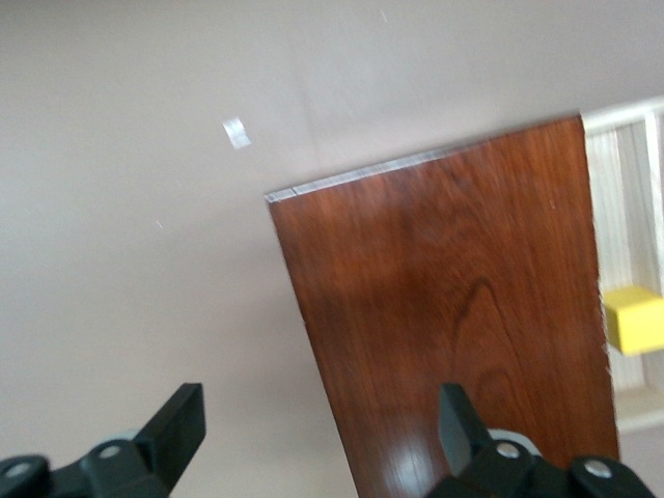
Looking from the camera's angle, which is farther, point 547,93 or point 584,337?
point 547,93

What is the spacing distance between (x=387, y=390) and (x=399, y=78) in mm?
369

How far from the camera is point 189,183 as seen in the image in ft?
1.766

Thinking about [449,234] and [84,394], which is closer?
[449,234]

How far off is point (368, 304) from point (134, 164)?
0.386 metres

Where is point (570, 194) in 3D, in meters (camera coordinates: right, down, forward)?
(0.189, -0.048, 0.322)

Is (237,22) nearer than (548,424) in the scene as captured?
No

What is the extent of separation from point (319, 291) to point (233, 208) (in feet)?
0.819

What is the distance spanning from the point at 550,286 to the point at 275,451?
499 mm

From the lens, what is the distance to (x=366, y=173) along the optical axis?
32.5 centimetres

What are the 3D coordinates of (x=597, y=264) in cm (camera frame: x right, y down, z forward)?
(22.1, 0.9, 33.6)

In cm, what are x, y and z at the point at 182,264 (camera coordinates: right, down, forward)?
(-21.6, 1.5, 56.7)

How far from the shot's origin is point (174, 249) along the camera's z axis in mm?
562

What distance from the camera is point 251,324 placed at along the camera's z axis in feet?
1.923

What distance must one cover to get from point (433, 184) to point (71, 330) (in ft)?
1.887

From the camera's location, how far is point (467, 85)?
498 mm

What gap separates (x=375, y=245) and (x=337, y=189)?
0.184 feet

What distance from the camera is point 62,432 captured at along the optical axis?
64.3 cm

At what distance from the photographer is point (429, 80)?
19.61 inches

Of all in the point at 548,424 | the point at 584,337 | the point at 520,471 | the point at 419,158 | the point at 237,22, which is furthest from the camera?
the point at 237,22

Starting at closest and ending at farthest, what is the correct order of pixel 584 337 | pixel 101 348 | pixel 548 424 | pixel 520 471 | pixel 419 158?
pixel 520 471 → pixel 419 158 → pixel 584 337 → pixel 548 424 → pixel 101 348

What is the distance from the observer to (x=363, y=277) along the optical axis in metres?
0.345

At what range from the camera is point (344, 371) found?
36.8cm
